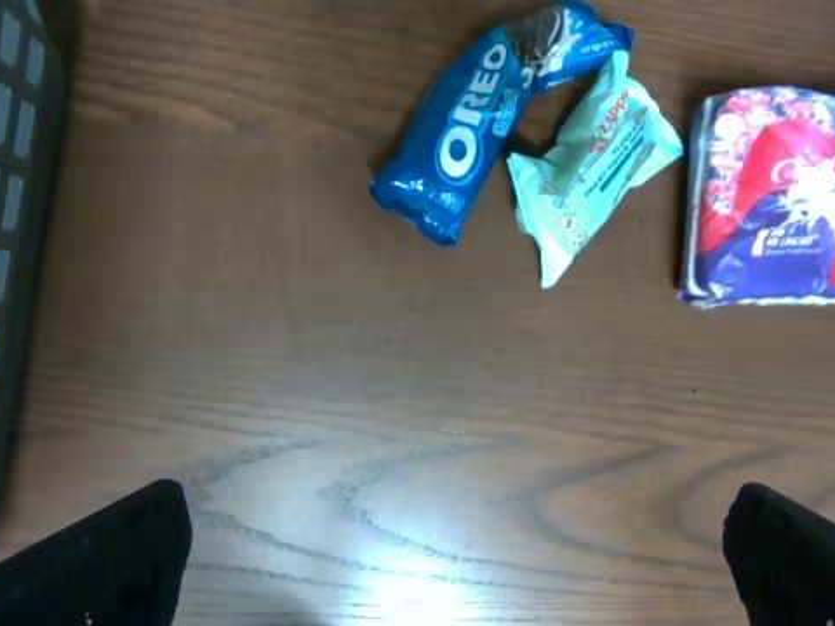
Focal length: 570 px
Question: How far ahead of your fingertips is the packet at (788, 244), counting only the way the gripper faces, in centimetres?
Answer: 22.7 cm

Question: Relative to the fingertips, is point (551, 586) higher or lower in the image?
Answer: lower

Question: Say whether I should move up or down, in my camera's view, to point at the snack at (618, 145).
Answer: up

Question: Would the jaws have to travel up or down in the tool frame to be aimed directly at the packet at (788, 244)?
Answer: down

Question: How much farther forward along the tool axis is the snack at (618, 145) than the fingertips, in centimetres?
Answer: 25.5 cm

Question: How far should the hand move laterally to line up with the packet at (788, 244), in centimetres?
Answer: right: 18.5 cm

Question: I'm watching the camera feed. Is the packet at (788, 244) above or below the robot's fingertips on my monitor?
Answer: above

